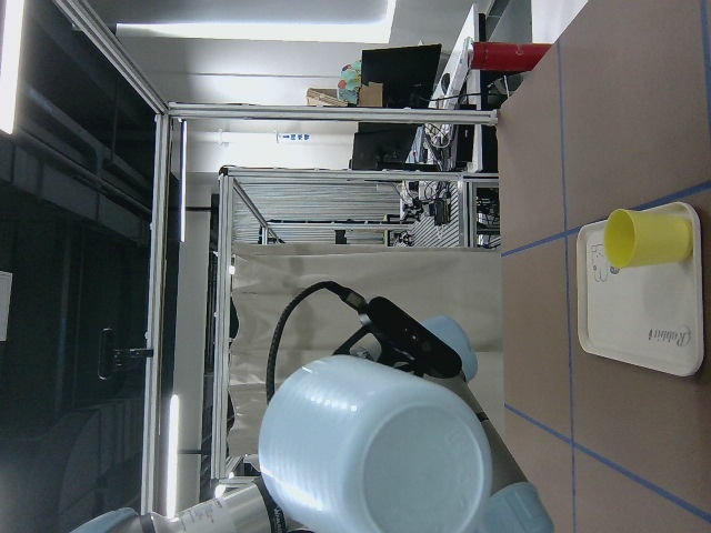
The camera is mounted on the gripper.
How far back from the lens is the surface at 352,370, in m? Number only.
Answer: 0.356
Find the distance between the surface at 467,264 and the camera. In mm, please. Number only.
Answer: 1932
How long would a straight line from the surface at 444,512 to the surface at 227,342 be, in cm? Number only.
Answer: 166.6
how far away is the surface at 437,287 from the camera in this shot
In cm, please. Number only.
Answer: 192.9
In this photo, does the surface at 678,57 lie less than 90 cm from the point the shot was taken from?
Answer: yes
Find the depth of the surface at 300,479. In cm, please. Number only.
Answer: 32.2
